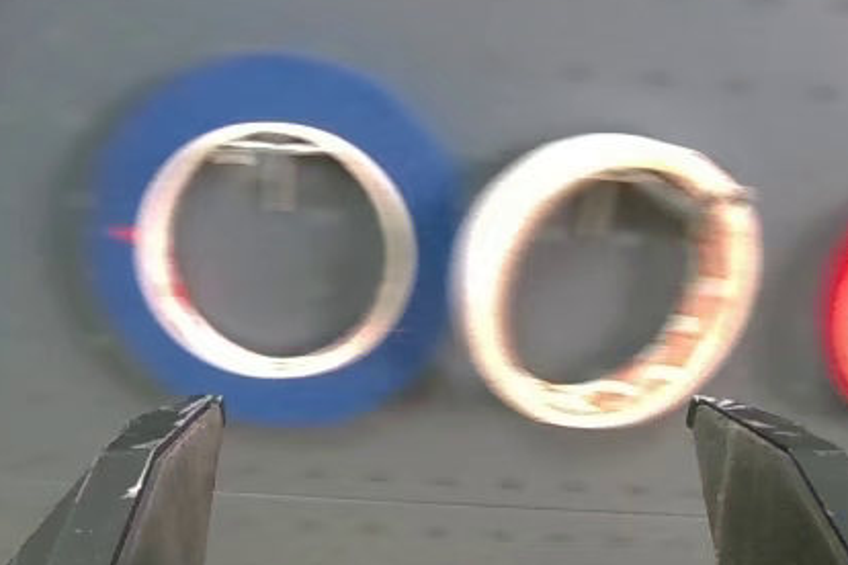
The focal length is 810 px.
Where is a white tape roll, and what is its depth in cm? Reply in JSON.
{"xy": [656, 383], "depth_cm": 23.1}
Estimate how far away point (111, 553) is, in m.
0.083
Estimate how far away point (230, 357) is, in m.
0.234
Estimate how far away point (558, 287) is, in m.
0.233
